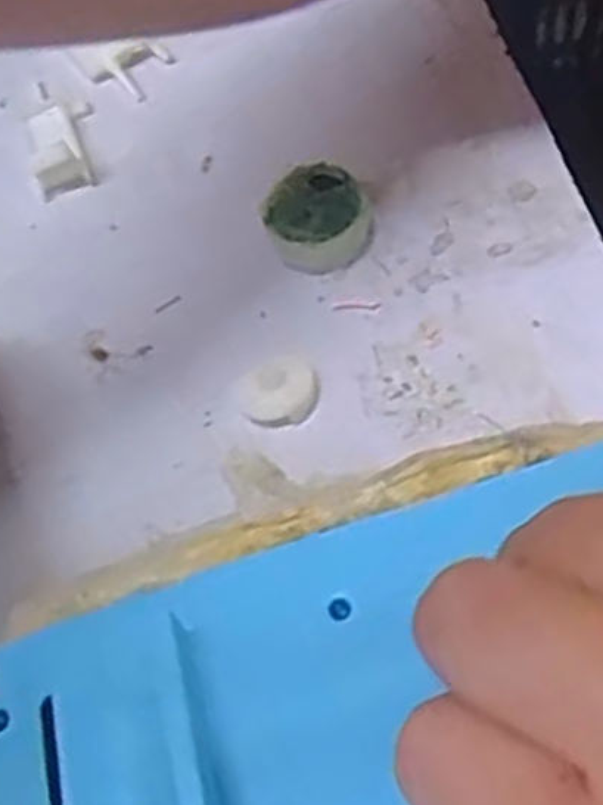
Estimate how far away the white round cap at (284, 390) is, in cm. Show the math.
Edge pixels: (238, 394), (319, 394)
Actual size: about 2.4 cm
Size in pixels = 319 - 238 = 81 px
Focal length: about 1100 px
Distance = focal length * actual size / size in pixels = 1100 * 2.4 / 81 = 32.6 cm
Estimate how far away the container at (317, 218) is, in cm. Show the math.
Edge pixels: (317, 162), (317, 276)
Actual size: about 3.6 cm
Size in pixels = 276 - 162 = 114 px
Distance = focal length * actual size / size in pixels = 1100 * 3.6 / 114 = 34.7 cm
